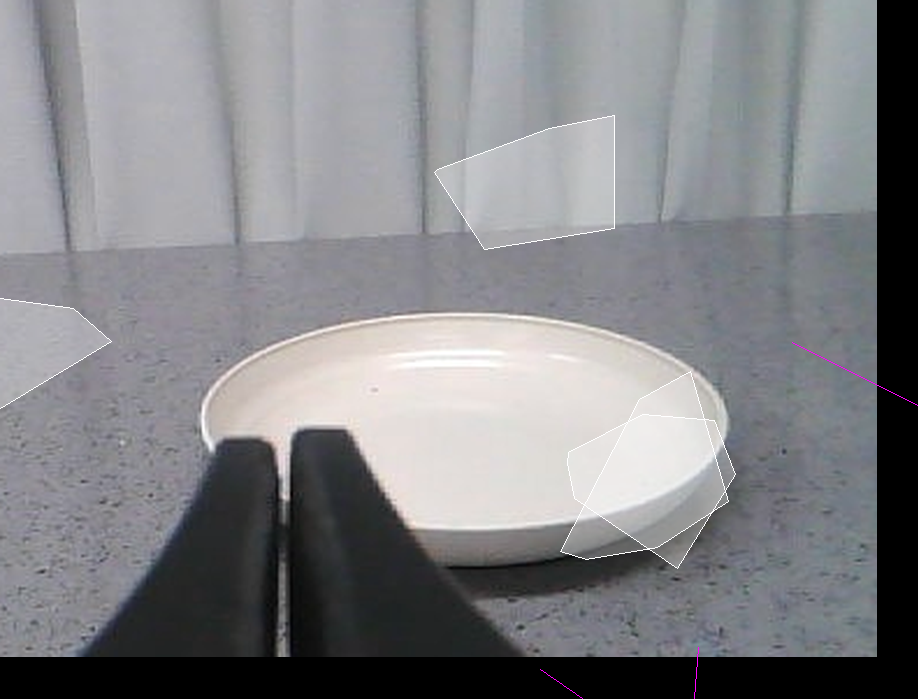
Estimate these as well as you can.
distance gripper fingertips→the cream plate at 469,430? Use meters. 0.354
